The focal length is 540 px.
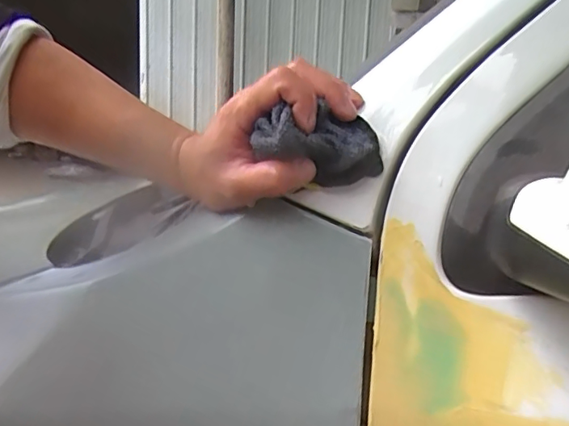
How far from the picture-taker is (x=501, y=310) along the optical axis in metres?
0.331

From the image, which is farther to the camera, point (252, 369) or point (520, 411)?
point (252, 369)

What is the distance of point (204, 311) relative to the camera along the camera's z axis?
376 mm

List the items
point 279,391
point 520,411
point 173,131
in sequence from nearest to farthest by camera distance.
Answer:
point 520,411 < point 279,391 < point 173,131

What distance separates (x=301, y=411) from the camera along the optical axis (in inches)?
13.52

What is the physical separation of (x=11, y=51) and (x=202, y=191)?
0.163 m

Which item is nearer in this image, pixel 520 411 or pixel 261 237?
pixel 520 411

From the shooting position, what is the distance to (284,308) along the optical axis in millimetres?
358

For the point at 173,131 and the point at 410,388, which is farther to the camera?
the point at 173,131

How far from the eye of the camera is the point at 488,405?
0.318m

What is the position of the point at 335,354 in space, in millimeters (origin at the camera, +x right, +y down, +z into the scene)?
(33, 90, 342)

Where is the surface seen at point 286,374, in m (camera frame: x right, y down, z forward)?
(0.001, 0.105, 0.350)

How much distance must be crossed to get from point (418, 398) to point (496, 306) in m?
0.076

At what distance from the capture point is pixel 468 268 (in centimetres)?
33.0

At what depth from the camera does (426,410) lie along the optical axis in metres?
0.323

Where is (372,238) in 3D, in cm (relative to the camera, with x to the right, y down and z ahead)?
(5.7, 1.7, 34.8)

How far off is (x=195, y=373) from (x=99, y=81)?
22.1cm

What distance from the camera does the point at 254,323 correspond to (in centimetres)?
36.5

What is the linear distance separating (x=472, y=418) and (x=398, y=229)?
122 millimetres

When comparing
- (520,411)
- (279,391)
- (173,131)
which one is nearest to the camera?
(520,411)

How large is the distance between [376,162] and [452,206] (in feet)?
0.181

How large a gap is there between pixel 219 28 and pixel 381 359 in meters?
0.308

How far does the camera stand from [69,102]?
0.388m
